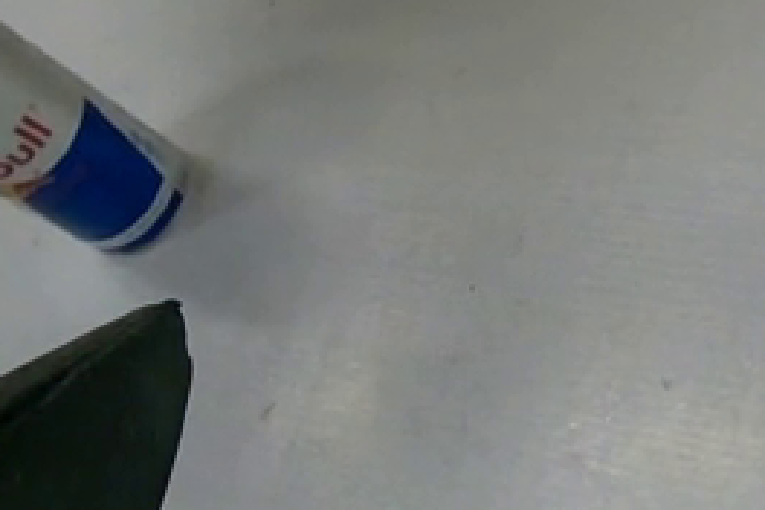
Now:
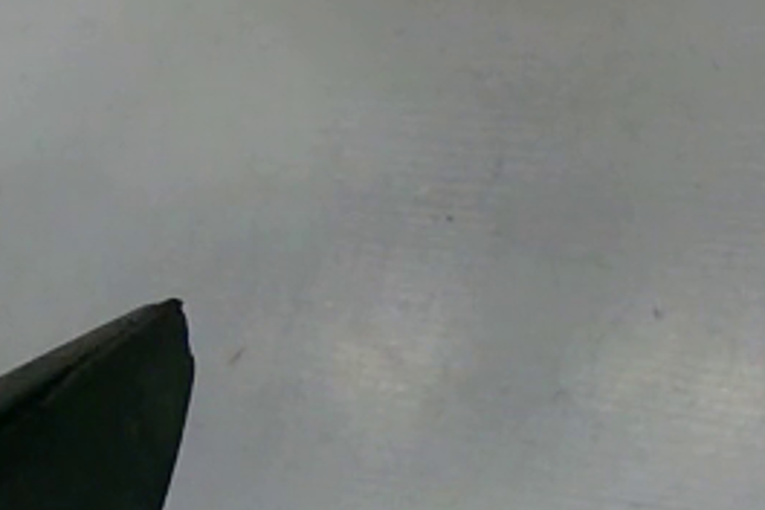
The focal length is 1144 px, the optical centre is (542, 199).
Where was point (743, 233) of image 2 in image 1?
[748, 312]
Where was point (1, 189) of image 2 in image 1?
[37, 243]
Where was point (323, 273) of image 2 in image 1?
[349, 336]
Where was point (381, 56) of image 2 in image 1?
[408, 131]
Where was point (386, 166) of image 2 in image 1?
[412, 236]
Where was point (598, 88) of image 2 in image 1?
[614, 170]
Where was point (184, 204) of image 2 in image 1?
[216, 264]
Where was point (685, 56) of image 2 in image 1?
[696, 144]
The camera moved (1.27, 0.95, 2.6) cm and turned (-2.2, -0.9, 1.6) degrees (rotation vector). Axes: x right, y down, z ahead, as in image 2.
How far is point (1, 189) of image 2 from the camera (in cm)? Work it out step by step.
In image 1: (37, 243)
Lens distortion: small
With the camera's turn undone = (37, 243) rotated by (2.2, 0.9, -1.6) degrees = (60, 213)
Parallax in x = 60 - 1 = 59 px
Pixels from centre = 60 - 542 = -482 px
Depth = (focal length * move right - pixels from centre * move ahead) / parallax = (1144 * 1.27 - (-482) * 2.6) / 59 = (1452.88 - (-1253.2)) / 59 = 2706.08 / 59 = 45.9 cm
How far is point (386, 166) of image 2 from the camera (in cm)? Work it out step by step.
In image 1: (412, 236)
Lens distortion: small
With the camera's turn undone = (412, 236) rotated by (2.2, 0.9, -1.6) degrees = (431, 195)
Parallax in x = 431 - 386 = 45 px
Pixels from centre = 431 - 542 = -111 px
Depth = (focal length * move right - pixels from centre * move ahead) / parallax = (1144 * 1.27 - (-111) * 2.6) / 45 = (1452.88 - (-288.6)) / 45 = 1741.48 / 45 = 38.7 cm
